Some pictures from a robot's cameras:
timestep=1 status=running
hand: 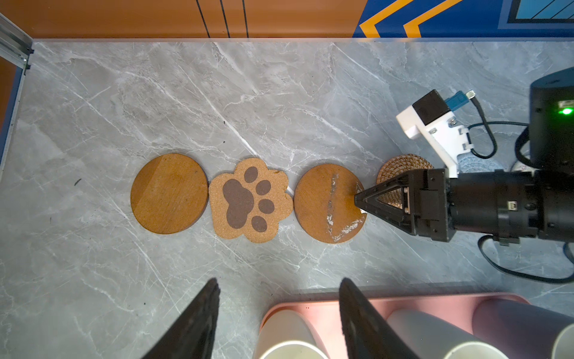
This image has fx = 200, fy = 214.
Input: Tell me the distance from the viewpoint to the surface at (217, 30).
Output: It's roughly 37.2 cm from the lens.
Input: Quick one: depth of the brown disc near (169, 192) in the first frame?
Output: Looks like 29.2 cm.
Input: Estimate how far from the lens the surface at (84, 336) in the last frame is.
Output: I'd estimate 26.4 cm.
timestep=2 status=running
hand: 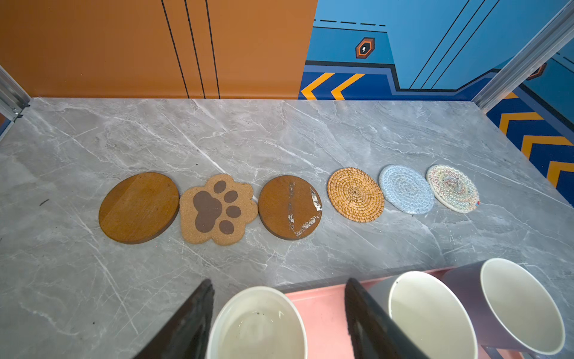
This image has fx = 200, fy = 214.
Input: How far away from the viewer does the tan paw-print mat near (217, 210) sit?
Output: The camera is 32.6 cm from the tan paw-print mat near (217, 210).
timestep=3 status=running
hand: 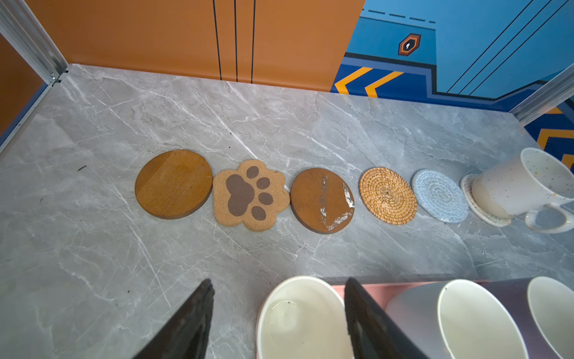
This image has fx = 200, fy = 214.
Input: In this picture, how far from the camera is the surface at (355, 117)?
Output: Roughly 46.5 cm from the viewpoint.
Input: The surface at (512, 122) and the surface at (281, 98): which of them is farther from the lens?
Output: The surface at (512, 122) is the more distant one.
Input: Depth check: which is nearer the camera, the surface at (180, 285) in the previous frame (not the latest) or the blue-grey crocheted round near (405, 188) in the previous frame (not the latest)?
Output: Looks like the surface at (180, 285) in the previous frame (not the latest).
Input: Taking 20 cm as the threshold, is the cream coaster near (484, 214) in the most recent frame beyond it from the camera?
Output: Yes.
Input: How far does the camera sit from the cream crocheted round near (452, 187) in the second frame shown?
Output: I'd say 40.9 cm.
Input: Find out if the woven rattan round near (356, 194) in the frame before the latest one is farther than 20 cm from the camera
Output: Yes.
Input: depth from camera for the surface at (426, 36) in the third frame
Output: The surface at (426, 36) in the third frame sits about 42.9 cm away.
